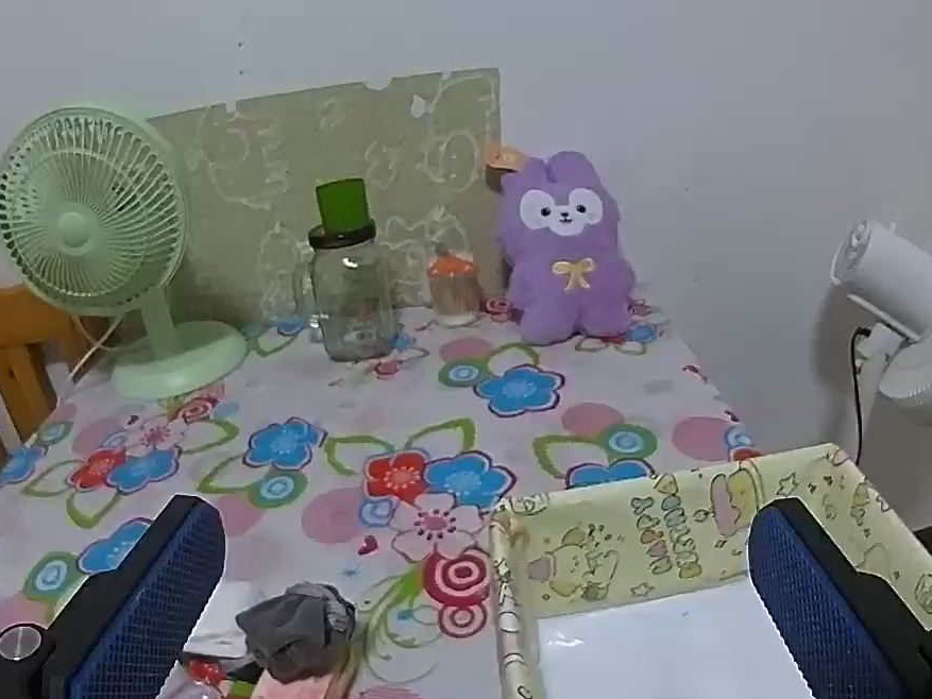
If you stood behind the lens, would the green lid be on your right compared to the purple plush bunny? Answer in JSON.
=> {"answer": "no"}
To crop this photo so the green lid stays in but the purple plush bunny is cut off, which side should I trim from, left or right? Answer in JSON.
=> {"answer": "right"}
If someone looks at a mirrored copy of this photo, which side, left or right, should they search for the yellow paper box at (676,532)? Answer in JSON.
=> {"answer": "left"}
